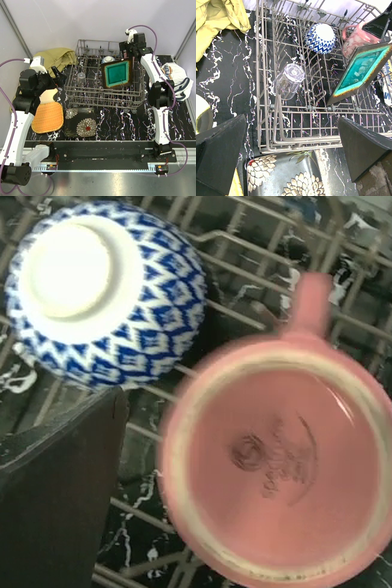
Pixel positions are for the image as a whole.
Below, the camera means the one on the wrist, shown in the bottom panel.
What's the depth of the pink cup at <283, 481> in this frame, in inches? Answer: It's 6.3 in away.
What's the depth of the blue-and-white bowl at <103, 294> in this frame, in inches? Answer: It's 9.2 in away.
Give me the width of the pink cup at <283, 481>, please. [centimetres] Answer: The pink cup at <283, 481>: about 8.4 cm.
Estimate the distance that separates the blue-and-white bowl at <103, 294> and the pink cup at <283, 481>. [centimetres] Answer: Roughly 13.4 cm.
